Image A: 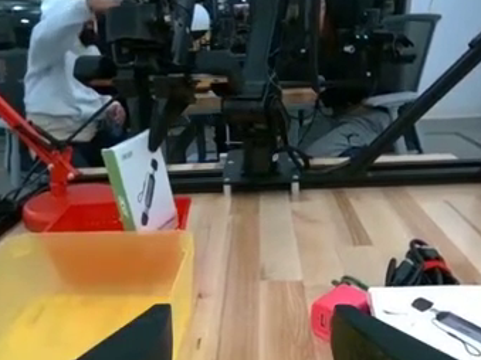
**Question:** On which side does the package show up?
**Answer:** Left.

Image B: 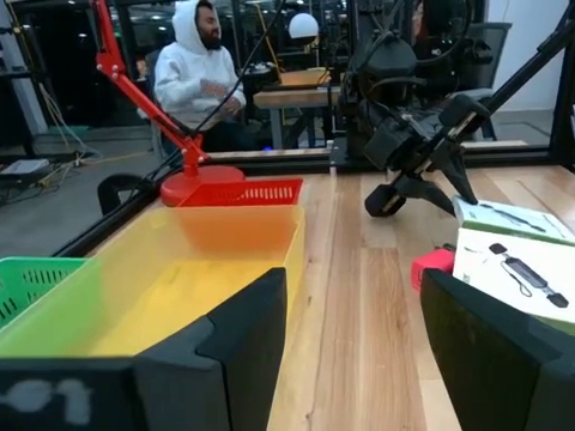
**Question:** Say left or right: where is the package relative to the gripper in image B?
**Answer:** Right.

